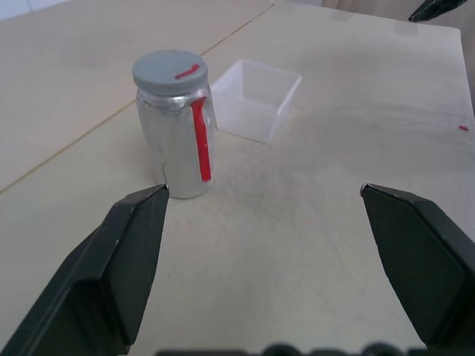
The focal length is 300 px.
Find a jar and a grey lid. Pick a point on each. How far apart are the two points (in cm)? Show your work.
Jar: at (171, 78), depth ≈ 18.3 cm
Grey lid: at (157, 70), depth ≈ 18.8 cm
Gap across the image ≈ 1.2 cm
Depth gap = 18.8 - 18.3 = 0.5 cm
Distance = sqrt(gap across the image^2 + depth gap^2) = sqrt(1.2^2 + 0.5^2) = 1.3 cm
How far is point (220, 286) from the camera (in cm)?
19.4
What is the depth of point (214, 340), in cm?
17.0
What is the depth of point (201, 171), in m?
0.24
